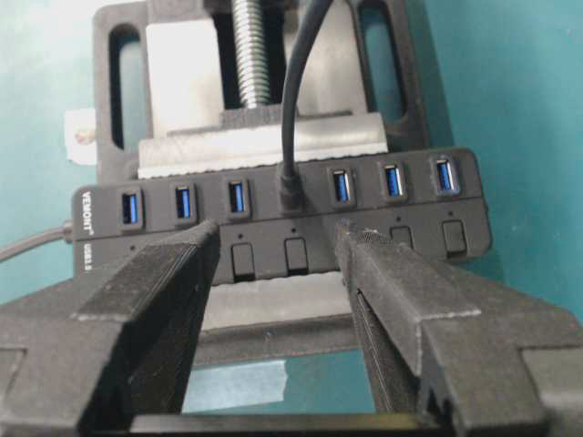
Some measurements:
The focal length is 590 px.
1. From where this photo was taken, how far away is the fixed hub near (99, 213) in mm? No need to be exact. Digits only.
231
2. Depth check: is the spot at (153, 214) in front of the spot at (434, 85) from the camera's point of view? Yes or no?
yes
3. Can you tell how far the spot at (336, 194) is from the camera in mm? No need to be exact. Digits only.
235
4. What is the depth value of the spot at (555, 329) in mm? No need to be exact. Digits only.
85
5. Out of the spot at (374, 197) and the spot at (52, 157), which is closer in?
spot at (374, 197)
